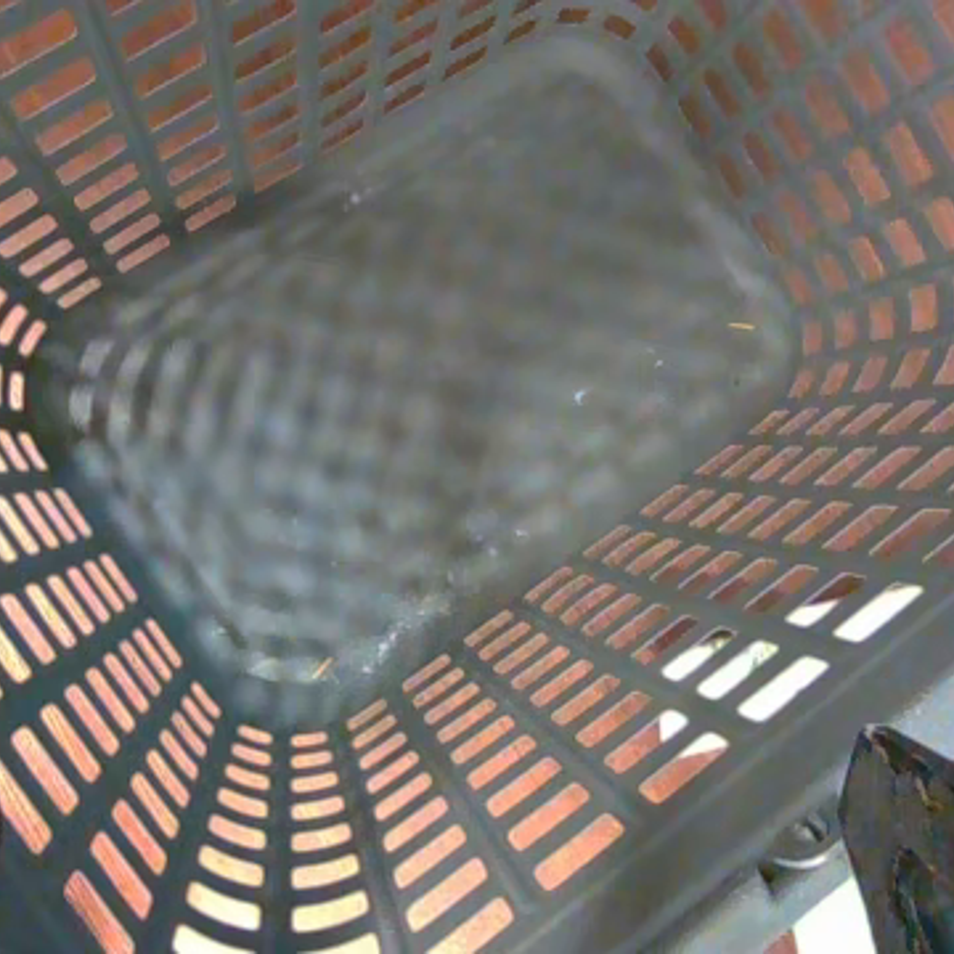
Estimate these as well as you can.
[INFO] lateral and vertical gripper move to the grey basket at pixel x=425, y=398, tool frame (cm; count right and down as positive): -0.1, 8.5
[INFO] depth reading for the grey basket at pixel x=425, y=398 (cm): 44.0
